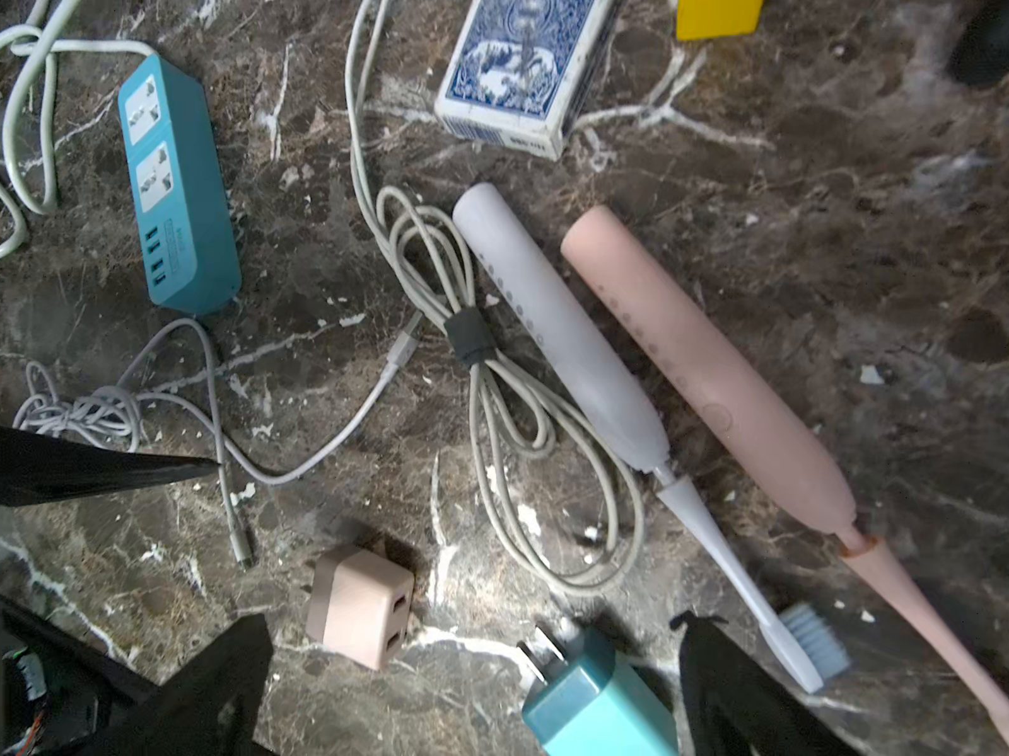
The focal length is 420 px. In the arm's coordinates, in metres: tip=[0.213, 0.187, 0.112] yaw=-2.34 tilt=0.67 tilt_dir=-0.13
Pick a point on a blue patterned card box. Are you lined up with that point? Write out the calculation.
Blue patterned card box: at (519, 65)
Going straight down, the gripper lands at: (573, 524)
Offset right in the picture ≈ -0.017 m
Offset up in the picture ≈ 0.191 m
Picture right, in the arm's axes = (cos(yaw), sin(yaw)) = (cos(-2.34), sin(-2.34)) = (-0.696, -0.718)
Picture up, in the arm's axes = (-sin(yaw), cos(yaw)) = (0.718, -0.696)
Move = offset right × picture right + offset up × picture up = -0.017 × (-0.696, -0.718) + 0.191 × (0.718, -0.696) = (0.149, -0.121) m
New position = tip + move = (0.213, 0.187) + (0.149, -0.121) = (0.362, 0.066) m
Distance to move = √(0.149² + (-0.121)²) = 0.192 m
Lined up (within 0.02 m)? 0.192 ≥ 0.02, so no
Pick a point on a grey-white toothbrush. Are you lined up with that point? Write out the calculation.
Grey-white toothbrush: at (565, 340)
Going straight down, the gripper lands at: (573, 524)
Offset right in the picture ≈ 0.002 m
Offset up in the picture ≈ 0.074 m
Picture right, in the arm's axes = (cos(yaw), sin(yaw)) = (cos(-2.34), sin(-2.34)) = (-0.696, -0.718)
Picture up, in the arm's axes = (-sin(yaw), cos(yaw)) = (0.718, -0.696)
Move = offset right × picture right + offset up × picture up = 0.002 × (-0.696, -0.718) + 0.074 × (0.718, -0.696) = (0.052, -0.053) m
New position = tip + move = (0.213, 0.187) + (0.052, -0.053) = (0.265, 0.134) m
Distance to move = √(0.052² + (-0.053)²) = 0.074 m
Lined up (within 0.02 m)? 0.074 ≥ 0.02, so no
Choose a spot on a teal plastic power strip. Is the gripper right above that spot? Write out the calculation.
Teal plastic power strip: at (180, 189)
Going straight down, the gripper lands at: (573, 524)
Offset right in the picture ≈ -0.236 m
Offset up in the picture ≈ 0.176 m
Picture right, in the arm's axes = (cos(yaw), sin(yaw)) = (cos(-2.34), sin(-2.34)) = (-0.696, -0.718)
Picture up, in the arm's axes = (-sin(yaw), cos(yaw)) = (0.718, -0.696)
Move = offset right × picture right + offset up × picture up = -0.236 × (-0.696, -0.718) + 0.176 × (0.718, -0.696) = (0.291, 0.047) m
New position = tip + move = (0.213, 0.187) + (0.291, 0.047) = (0.504, 0.234) m
Distance to move = √(0.291² + 0.047²) = 0.295 m
Lined up (within 0.02 m)? 0.295 ≥ 0.02, so no
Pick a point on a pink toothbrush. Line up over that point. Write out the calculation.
Pink toothbrush: at (716, 392)
Going straight down, the gripper lands at: (573, 524)
Offset right in the picture ≈ 0.055 m
Offset up in the picture ≈ 0.054 m
Picture right, in the arm's axes = (cos(yaw), sin(yaw)) = (cos(-2.34), sin(-2.34)) = (-0.696, -0.718)
Picture up, in the arm's axes = (-sin(yaw), cos(yaw)) = (0.718, -0.696)
Move = offset right × picture right + offset up × picture up = 0.055 × (-0.696, -0.718) + 0.054 × (0.718, -0.696) = (0.000, -0.077) m
New position = tip + move = (0.213, 0.187) + (0.000, -0.077) = (0.213, 0.110) m
Distance to move = √(0.000² + (-0.077)²) = 0.077 m
Already lined up (within 0.02 m)? 0.077 ≥ 0.02, so no
